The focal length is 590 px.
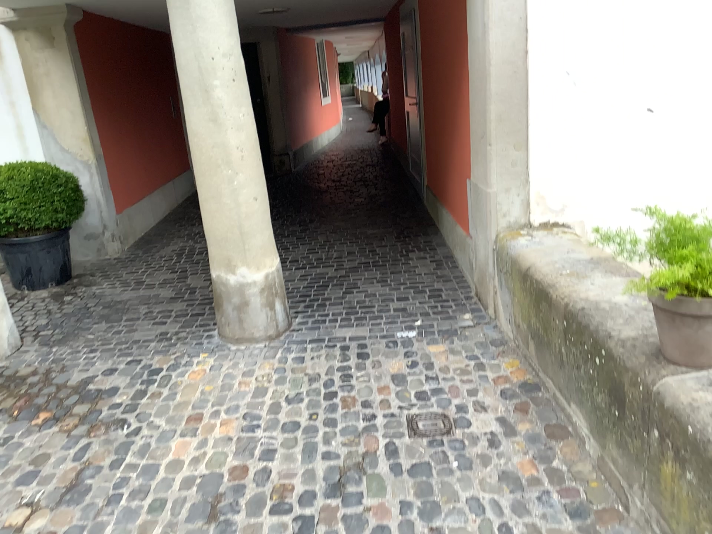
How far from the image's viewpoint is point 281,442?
2660 millimetres

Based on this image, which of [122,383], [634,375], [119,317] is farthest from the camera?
[119,317]

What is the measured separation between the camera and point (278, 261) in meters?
3.56

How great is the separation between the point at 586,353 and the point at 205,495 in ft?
5.15

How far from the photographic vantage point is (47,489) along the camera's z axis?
2455mm

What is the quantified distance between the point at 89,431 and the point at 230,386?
71 cm

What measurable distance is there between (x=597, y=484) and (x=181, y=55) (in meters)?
2.75

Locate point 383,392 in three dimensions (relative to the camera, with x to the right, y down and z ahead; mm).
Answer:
(174, 637, 3014)

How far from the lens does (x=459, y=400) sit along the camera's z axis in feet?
9.44

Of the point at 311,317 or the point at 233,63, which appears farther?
the point at 311,317

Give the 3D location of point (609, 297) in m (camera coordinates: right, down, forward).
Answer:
(1.09, 0.13, 2.48)

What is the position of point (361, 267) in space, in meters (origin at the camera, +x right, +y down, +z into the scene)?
(0.10, 0.00, 4.88)

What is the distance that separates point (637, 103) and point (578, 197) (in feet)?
1.84

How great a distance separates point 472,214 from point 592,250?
77 centimetres

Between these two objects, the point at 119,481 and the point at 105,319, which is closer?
the point at 119,481

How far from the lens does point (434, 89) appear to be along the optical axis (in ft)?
16.2

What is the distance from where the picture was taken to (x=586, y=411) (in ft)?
7.21

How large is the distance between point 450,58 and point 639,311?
102 inches

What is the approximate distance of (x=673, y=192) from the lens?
327 cm

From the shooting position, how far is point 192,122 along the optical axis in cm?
314

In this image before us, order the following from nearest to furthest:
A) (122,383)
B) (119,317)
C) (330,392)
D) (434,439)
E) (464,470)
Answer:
(464,470), (434,439), (330,392), (122,383), (119,317)

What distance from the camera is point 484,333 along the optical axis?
11.6 ft

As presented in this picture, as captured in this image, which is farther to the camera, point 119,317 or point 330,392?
point 119,317
